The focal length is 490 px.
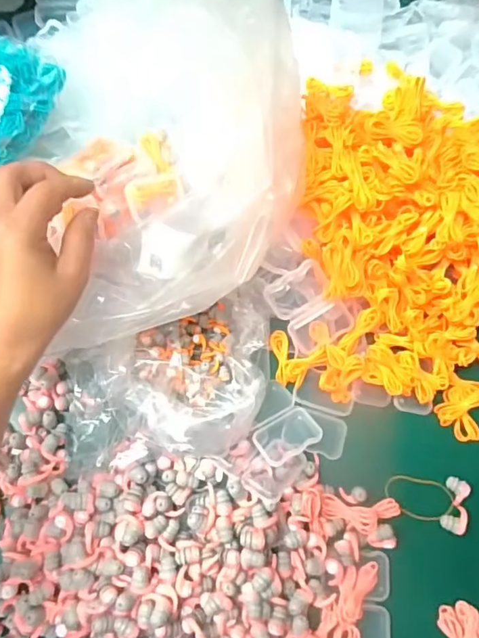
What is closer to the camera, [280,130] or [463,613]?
[280,130]

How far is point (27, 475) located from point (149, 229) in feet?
0.777

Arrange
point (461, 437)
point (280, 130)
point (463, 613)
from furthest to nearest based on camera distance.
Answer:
point (461, 437)
point (463, 613)
point (280, 130)

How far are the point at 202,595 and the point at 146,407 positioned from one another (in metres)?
0.152

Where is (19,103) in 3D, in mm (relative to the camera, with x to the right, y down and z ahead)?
(-198, -195, 439)

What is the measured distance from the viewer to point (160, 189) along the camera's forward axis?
425 mm

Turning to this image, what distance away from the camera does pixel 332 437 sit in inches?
17.94

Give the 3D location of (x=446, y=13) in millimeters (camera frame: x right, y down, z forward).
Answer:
(224, -330, 534)

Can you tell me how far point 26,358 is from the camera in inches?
11.62

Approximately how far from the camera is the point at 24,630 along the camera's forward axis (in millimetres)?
389

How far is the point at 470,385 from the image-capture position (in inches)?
18.07

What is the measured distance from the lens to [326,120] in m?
0.430

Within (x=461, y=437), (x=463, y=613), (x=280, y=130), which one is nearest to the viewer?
(x=280, y=130)

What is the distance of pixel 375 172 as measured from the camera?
0.420 meters

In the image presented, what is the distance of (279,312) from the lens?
1.453 ft

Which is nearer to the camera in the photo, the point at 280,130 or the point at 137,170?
the point at 280,130

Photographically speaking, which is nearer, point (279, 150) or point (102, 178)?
point (279, 150)

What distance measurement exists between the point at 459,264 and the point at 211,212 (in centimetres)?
24.3

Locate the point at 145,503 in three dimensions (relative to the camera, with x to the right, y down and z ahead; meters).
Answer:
(-0.075, 0.148, 0.396)

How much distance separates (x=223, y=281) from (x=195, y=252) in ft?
0.099

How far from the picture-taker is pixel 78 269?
0.310m

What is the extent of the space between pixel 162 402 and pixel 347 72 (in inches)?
14.76

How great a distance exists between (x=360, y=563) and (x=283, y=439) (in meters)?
0.116
